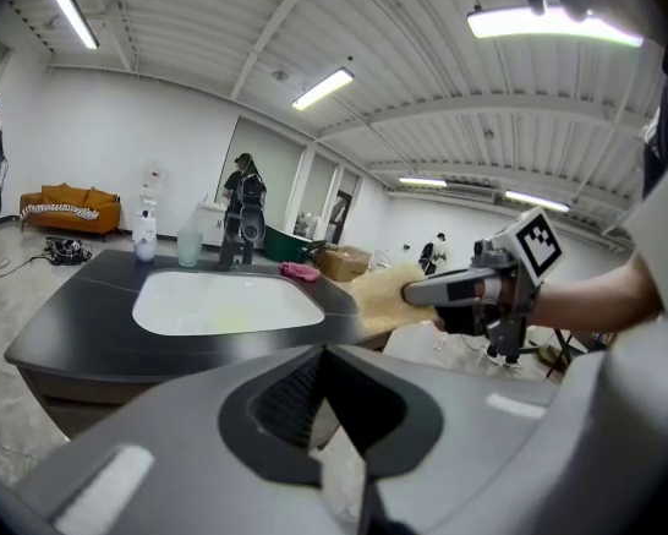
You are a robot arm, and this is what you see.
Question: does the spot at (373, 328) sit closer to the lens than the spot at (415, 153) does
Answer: yes

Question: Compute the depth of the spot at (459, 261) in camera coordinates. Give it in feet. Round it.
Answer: It's 14 ft away.

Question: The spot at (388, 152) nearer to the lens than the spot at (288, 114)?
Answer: no

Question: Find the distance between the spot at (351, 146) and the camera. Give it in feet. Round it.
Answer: It's 13 ft away.

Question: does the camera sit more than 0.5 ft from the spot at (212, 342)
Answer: yes

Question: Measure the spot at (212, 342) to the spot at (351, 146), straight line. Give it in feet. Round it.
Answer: approx 15 ft

